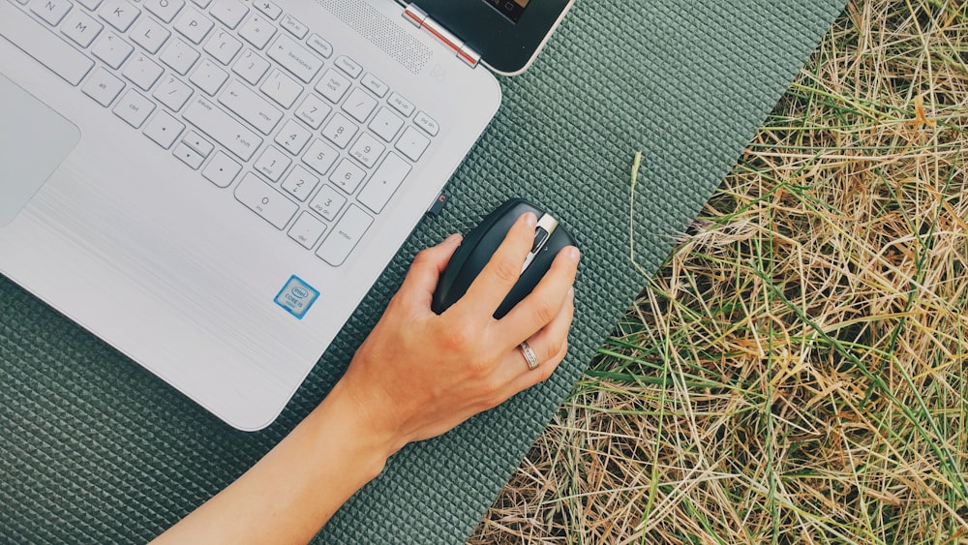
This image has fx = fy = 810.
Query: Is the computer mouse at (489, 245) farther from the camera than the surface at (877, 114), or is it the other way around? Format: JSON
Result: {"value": "surface at (877, 114)"}
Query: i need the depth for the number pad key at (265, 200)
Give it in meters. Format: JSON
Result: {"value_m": 0.368}
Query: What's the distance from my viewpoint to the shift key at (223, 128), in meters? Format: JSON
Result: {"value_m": 0.365}
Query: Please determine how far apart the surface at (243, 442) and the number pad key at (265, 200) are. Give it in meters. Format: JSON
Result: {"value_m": 0.133}
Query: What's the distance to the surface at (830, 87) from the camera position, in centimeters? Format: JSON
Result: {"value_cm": 50.4}
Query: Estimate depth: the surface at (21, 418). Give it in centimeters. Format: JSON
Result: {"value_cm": 40.7}
